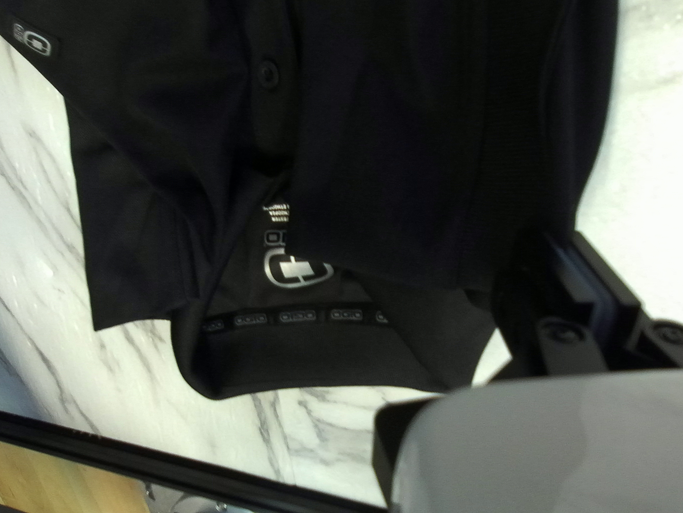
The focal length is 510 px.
How far from the point at (x=30, y=328) is the point at (x=102, y=237), in centimetres? A rough figure will do. Tell me briefly. Roughly 17 centimetres.
Compare the point at (x=430, y=61) with the point at (x=30, y=328): which one is closer to the camera? Tell me briefly. The point at (x=430, y=61) sits closer.
Would you say the point at (x=326, y=63) sits under 26 centimetres away from the camera? Yep
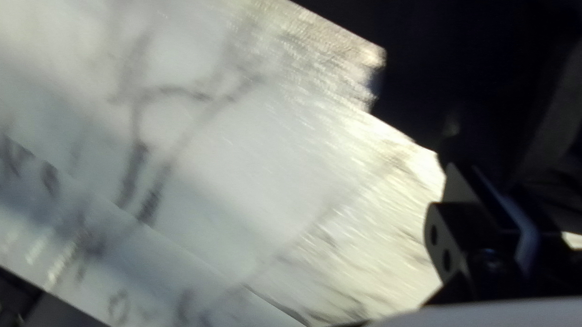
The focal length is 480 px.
How far from the point at (x=267, y=61) is the point at (x=302, y=174), in centimetres? A rough figure will do. Tell me briefly. Roughly 8 centimetres.
Compare the point at (x=267, y=61) with the point at (x=369, y=309): which one is closer to the camera? Tell me briefly. The point at (x=267, y=61) sits closer.
Would you say the point at (x=428, y=186) sits under 13 centimetres away from the camera? Nope
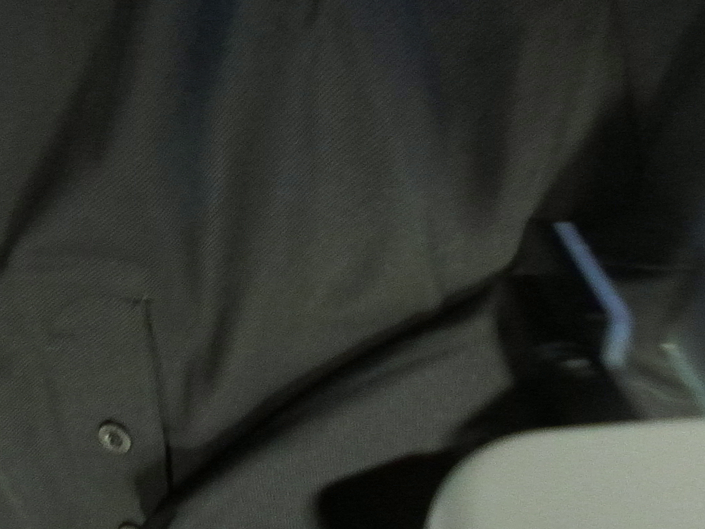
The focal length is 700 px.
How far from the point at (x=198, y=220) is the point at (x=662, y=477), in centimetres? A rough figure will do. Tell me briefly. Roughly 14 centimetres.
Compare the point at (x=344, y=56) with the point at (x=271, y=324): which one is closer to the camera? Tell me briefly. The point at (x=344, y=56) sits closer.
Would you say the point at (x=19, y=473) sits under 40 centimetres away from the camera? Yep
